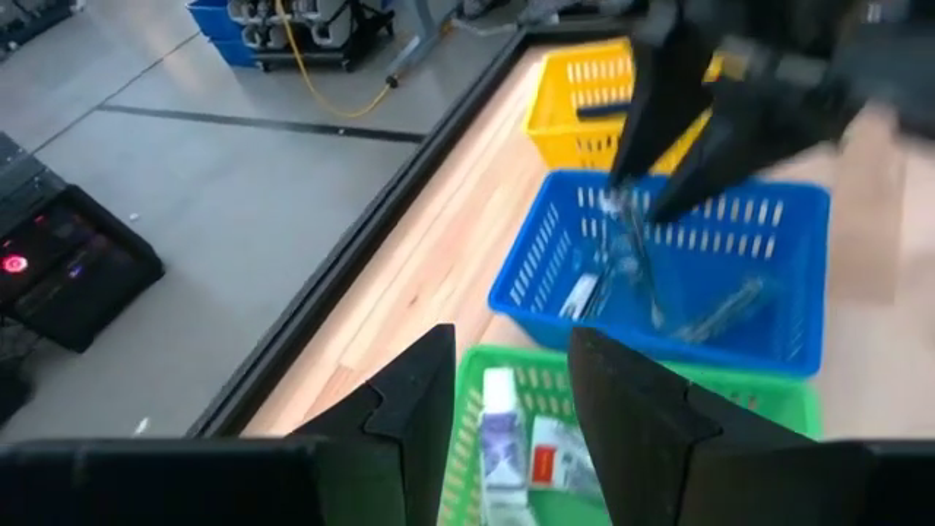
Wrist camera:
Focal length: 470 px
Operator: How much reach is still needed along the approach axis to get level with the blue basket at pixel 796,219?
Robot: 149 mm
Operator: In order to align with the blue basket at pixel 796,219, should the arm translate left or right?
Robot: right
